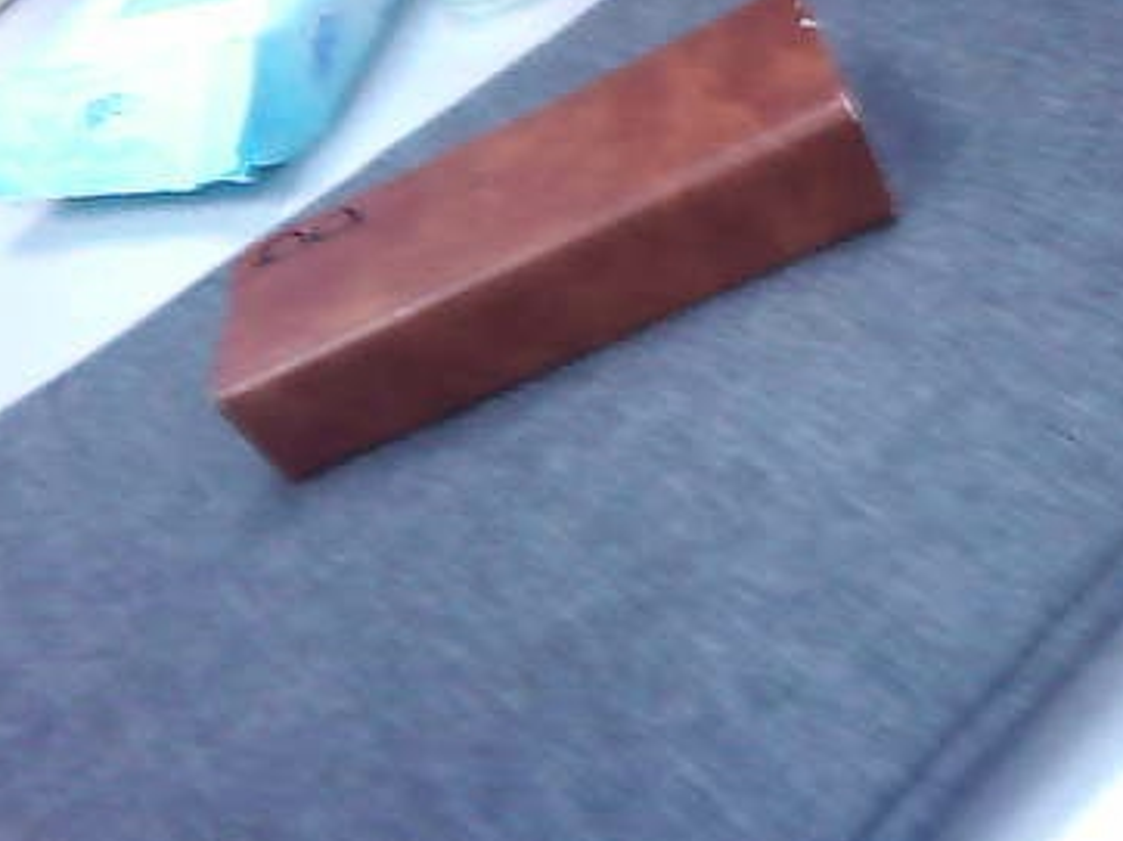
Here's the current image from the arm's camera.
How far does the case extend at its longest?
(1) 76 mm
(2) 335 mm
(3) 160 mm
(4) 703 mm
(3)

